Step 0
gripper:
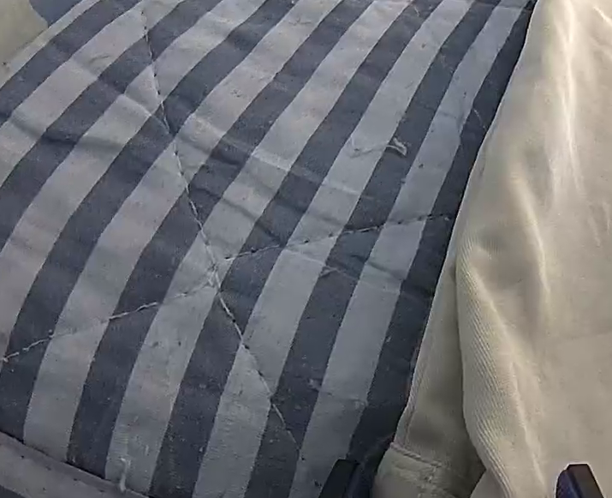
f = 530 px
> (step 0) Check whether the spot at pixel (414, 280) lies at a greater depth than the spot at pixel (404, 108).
No.
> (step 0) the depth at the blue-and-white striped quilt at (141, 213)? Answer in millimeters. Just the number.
146
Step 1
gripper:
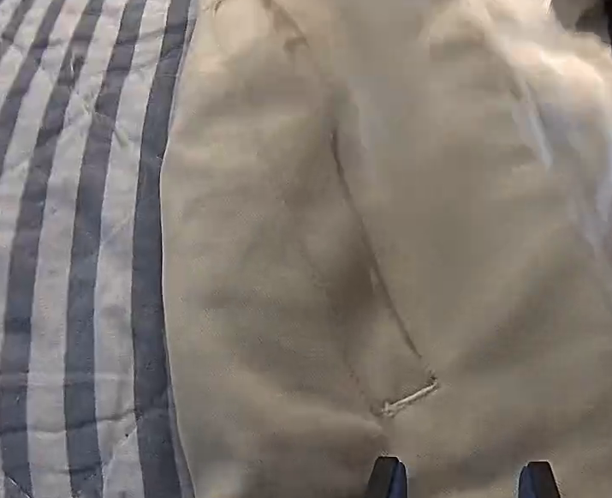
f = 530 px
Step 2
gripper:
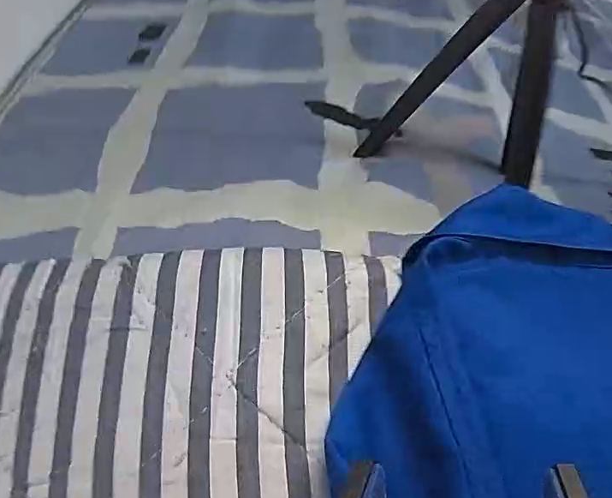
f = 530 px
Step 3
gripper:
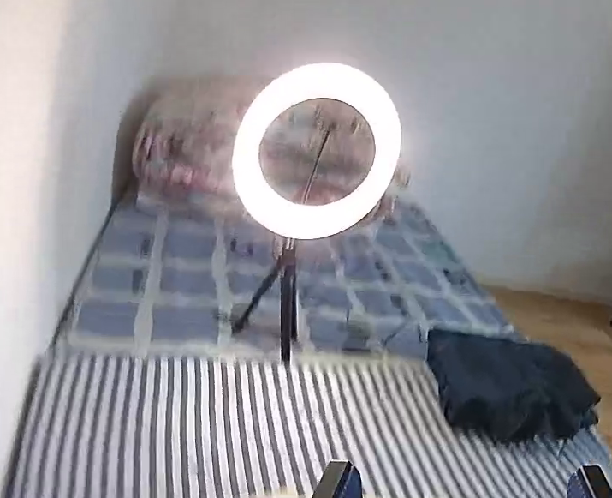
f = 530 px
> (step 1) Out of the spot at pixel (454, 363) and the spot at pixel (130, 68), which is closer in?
spot at pixel (454, 363)
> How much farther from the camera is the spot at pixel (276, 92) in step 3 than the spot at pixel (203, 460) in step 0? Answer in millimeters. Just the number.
628
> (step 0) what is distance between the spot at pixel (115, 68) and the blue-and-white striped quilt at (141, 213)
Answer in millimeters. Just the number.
55
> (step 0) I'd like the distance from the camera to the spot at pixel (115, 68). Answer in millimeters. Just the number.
161
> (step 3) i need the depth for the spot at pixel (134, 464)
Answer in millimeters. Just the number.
620
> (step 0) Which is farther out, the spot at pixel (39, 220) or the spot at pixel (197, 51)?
spot at pixel (197, 51)
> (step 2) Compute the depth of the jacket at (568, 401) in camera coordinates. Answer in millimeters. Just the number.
220
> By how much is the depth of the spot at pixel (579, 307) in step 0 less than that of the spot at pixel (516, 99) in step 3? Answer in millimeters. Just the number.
1781
